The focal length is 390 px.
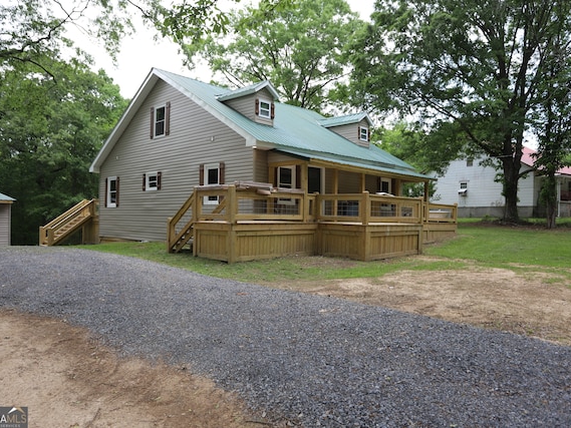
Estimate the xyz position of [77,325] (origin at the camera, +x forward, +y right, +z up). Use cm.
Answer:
(454, -242, -130)

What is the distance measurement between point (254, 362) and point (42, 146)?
1087 inches

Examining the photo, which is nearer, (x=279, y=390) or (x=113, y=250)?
(x=279, y=390)

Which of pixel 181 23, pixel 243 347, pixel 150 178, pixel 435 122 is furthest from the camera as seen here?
pixel 435 122

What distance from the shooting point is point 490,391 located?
2.87 meters

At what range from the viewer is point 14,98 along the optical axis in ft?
43.1

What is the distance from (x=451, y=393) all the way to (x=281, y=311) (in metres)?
2.43

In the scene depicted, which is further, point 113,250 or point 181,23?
point 113,250

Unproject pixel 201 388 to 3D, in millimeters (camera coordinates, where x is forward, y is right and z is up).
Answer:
(3081, -667, -1382)

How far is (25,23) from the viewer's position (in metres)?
12.0

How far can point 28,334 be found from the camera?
14.0ft

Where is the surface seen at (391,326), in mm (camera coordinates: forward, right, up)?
(4287, 1171, -1236)

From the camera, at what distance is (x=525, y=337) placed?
13.1 feet

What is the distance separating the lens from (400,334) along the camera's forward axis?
13.2 ft

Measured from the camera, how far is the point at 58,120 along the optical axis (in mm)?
25249

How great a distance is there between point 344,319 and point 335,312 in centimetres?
32

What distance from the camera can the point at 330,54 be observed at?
3071 cm

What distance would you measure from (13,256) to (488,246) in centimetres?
1462

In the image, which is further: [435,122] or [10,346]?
[435,122]

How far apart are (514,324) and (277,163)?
9.55 m

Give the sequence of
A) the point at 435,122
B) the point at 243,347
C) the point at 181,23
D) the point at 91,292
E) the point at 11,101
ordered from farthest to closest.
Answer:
the point at 435,122
the point at 11,101
the point at 181,23
the point at 91,292
the point at 243,347

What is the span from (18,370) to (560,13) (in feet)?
85.7

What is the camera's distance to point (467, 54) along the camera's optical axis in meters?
21.6
